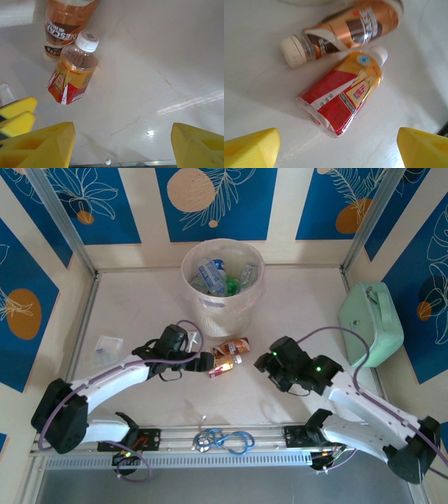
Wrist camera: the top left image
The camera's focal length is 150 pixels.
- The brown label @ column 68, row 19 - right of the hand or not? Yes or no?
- no
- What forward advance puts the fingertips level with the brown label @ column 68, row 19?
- ~14 cm
